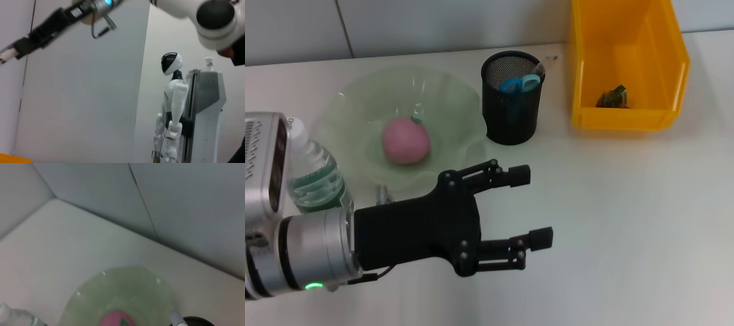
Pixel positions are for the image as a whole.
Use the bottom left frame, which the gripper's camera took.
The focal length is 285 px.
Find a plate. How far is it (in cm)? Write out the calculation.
Location: (89, 293)
Edge pixels: (69, 300), (174, 300)
Apparent size = 174 - 69 = 105 px
Physical size ≈ 19.8 cm
Distance = focal length × physical size / apparent size = 285 × 19.8 / 105 = 53.7 cm
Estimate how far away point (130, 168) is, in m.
0.54
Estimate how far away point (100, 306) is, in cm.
56.2
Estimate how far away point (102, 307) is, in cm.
56.2
